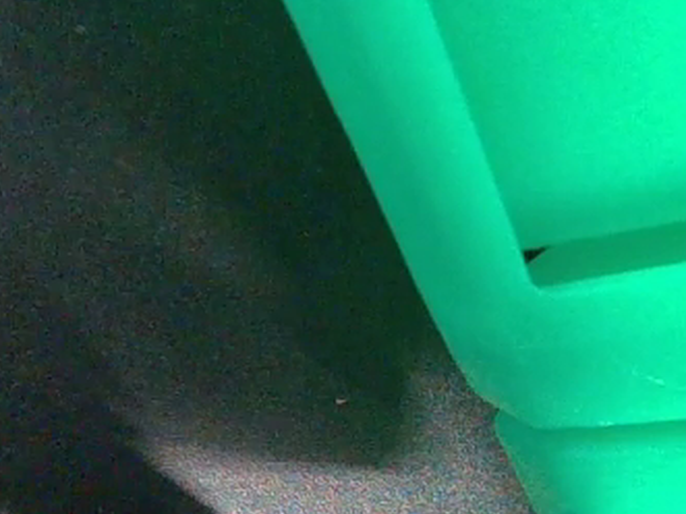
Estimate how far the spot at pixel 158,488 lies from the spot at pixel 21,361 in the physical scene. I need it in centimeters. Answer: 2.1cm
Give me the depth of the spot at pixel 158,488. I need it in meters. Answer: 0.087m
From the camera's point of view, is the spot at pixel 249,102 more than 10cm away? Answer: no
